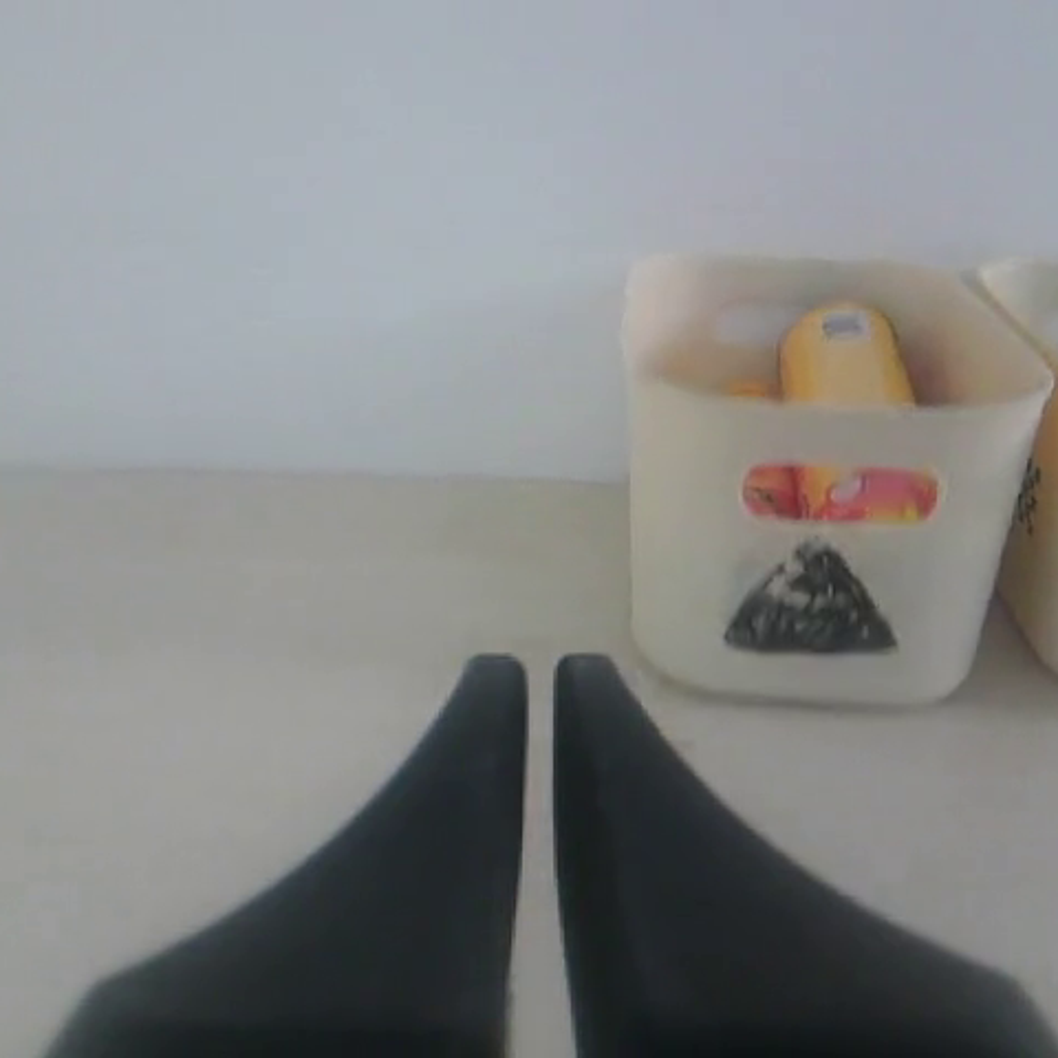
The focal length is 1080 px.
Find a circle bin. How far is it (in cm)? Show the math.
Pixel: (869, 605)
Opposite edges: (632, 474), (1017, 488)
Span in the image = √((1017 − 632)² + (488 − 474)²) = 385 px
Physical span ≈ 15.8 cm
Distance = focal length × physical span / span in the image = 1080 × 15.8 / 385 = 44.3 cm
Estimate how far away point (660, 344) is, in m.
0.631
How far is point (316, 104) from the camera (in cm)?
61.7
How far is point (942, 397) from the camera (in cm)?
57.4
